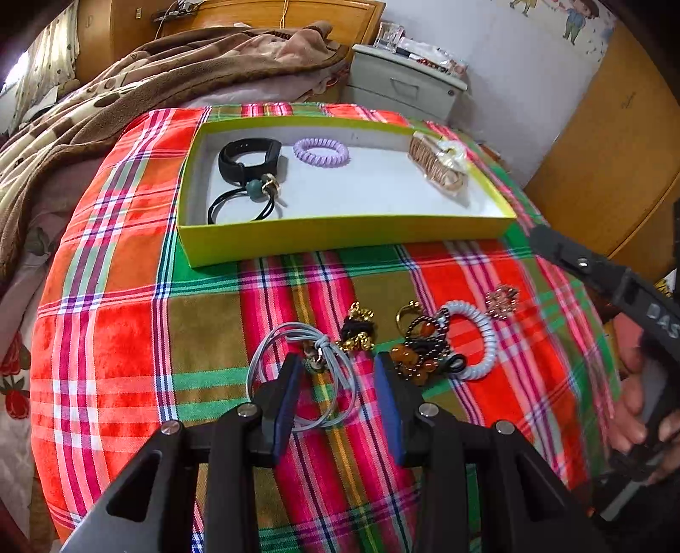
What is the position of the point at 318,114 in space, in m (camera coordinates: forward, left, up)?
(0.283, 0.023, 0.232)

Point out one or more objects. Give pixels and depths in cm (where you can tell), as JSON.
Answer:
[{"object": "lilac spiral hair tie", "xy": [321, 152]}, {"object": "small rose-gold ornament", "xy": [502, 300], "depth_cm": 18.5}, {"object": "black band", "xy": [249, 155]}, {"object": "teal bead", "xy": [255, 189], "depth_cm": 17.4}, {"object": "pale blue spiral hair tie", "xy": [475, 340]}, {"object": "black-and-gold charm tie", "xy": [359, 329]}]

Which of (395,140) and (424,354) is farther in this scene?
(395,140)

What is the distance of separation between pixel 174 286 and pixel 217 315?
0.035m

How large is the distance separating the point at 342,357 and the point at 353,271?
0.189 feet

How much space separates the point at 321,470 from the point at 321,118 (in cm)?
28.5

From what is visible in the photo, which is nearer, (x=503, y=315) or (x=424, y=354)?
(x=424, y=354)

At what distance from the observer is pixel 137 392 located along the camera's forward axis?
9.8 centimetres

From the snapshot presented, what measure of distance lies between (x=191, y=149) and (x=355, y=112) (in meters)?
0.249

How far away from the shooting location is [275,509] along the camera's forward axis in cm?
8.8

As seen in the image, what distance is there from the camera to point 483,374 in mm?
142

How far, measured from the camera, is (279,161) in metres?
0.211

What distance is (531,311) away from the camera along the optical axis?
19.1 cm

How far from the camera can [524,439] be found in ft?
0.178

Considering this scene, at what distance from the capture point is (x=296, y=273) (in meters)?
0.155

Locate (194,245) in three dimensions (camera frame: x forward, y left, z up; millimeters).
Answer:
(127, 78, 26)

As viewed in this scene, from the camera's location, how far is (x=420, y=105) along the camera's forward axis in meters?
0.694

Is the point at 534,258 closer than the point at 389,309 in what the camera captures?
No
